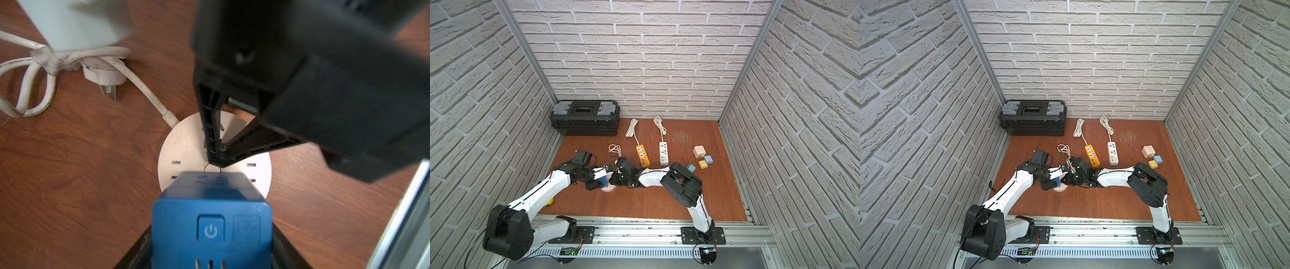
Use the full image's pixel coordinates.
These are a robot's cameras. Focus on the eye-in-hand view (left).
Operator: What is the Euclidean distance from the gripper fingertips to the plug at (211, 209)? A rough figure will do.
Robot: 3cm
